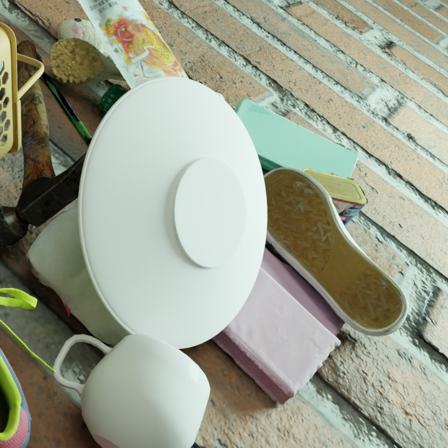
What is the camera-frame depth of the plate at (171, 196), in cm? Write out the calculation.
Edges: (175, 77), (176, 348)
Actual size across the line of sight: about 22.5 cm
Size in the image = sqrt((176 - 175)^2 + (348 - 77)^2) = 271 px
Focal length: about 570 px
Distance from the camera = focal length * actual size / size in the image = 570 * 22.5 / 271 = 47.3 cm
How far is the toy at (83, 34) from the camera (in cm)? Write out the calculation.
Edges: (57, 34), (108, 53)
Actual size across the line of sight: about 7.5 cm
Size in the image = sqrt((108 - 57)^2 + (53 - 34)^2) = 54 px
Distance from the camera = focal length * actual size / size in the image = 570 * 7.5 / 54 = 79.2 cm
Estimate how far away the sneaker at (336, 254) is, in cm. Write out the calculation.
Edges: (265, 174), (386, 334)
Actual size across the line of sight: about 23.2 cm
Size in the image = sqrt((386 - 265)^2 + (334 - 174)^2) = 201 px
Distance from the camera = focal length * actual size / size in the image = 570 * 23.2 / 201 = 65.8 cm
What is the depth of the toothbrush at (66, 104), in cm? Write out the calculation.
Edges: (44, 73), (90, 141)
Actual size across the line of sight: about 10.3 cm
Size in the image = sqrt((90 - 44)^2 + (141 - 73)^2) = 82 px
Distance from the camera = focal length * actual size / size in the image = 570 * 10.3 / 82 = 71.6 cm
